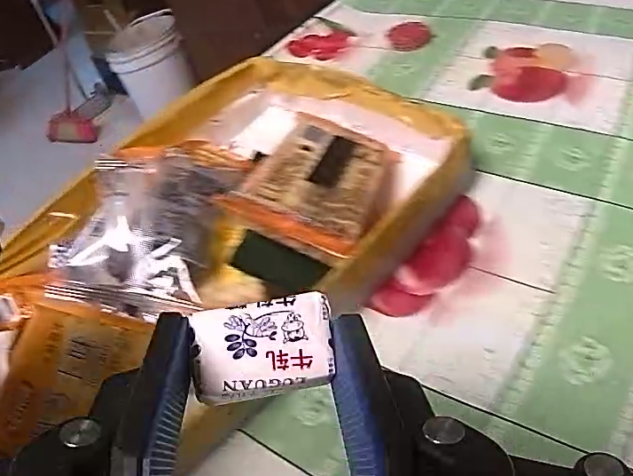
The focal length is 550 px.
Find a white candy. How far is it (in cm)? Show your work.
Location: (259, 347)
Edge pixels: (253, 303), (270, 394)
Apparent size = sqrt((270 - 253)**2 + (394 - 303)**2) = 93 px
Actual size ~ 2.1 cm
Distance from the camera = focal length * actual size / apparent size = 550 * 2.1 / 93 = 12.4 cm
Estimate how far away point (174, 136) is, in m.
0.38
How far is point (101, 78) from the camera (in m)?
2.61
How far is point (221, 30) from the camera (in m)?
1.71
